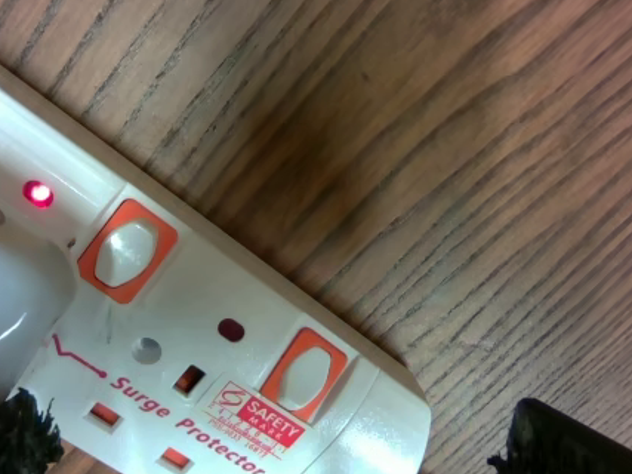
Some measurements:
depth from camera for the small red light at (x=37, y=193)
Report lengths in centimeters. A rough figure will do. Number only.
11

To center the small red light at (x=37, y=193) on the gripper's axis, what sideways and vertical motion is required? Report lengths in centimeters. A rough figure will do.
left by 6, up by 4

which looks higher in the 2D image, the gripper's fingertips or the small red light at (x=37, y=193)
the small red light at (x=37, y=193)

